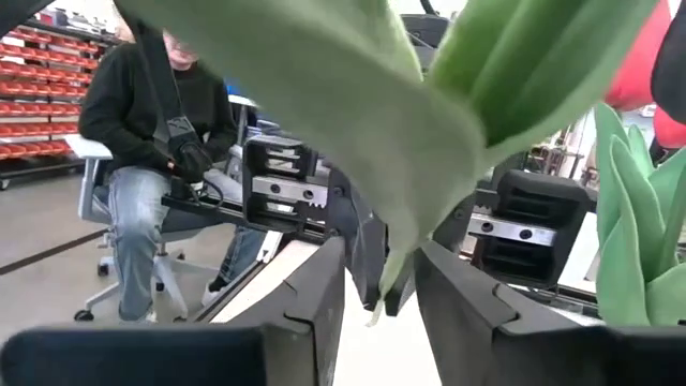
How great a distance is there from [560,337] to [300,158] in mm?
175

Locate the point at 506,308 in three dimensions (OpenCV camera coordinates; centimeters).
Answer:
(3.0, 2.1, 6.4)

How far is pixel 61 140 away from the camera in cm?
259.5

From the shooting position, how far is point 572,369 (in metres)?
0.045

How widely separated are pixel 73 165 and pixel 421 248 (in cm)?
334.6

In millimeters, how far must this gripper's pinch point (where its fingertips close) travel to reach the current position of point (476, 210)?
106

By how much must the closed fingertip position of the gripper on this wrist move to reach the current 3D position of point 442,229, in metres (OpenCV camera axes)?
(0.039, -0.001, 0.071)

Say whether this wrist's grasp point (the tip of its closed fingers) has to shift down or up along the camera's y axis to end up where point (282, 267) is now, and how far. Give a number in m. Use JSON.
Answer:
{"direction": "down", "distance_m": 0.094}

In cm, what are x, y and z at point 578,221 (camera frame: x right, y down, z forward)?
(12.5, 1.4, 18.6)

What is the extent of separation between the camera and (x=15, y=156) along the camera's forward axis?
235.1 centimetres

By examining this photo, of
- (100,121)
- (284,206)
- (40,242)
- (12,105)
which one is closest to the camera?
(284,206)

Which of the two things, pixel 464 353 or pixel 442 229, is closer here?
pixel 464 353

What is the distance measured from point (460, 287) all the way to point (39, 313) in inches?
69.99

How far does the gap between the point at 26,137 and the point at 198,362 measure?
3289 mm

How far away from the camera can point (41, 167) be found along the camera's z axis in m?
2.410

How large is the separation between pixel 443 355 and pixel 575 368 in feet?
0.162

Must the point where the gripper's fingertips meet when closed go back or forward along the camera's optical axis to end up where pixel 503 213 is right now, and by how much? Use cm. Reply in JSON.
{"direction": "forward", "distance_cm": 8.5}

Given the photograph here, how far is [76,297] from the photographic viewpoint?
4.696 ft

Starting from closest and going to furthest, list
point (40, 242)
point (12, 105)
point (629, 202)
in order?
point (629, 202)
point (40, 242)
point (12, 105)

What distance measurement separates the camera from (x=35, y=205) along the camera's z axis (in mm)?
2145

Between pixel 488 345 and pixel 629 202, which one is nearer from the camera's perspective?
pixel 488 345

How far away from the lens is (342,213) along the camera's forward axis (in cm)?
19.0

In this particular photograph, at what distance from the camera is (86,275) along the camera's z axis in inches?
62.32

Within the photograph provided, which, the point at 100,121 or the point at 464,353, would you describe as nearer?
the point at 464,353

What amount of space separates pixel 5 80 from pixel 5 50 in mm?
190

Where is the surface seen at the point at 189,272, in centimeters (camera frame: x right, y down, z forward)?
(-77.7, 38.1, 169.5)

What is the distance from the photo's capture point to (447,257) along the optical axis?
0.090 m
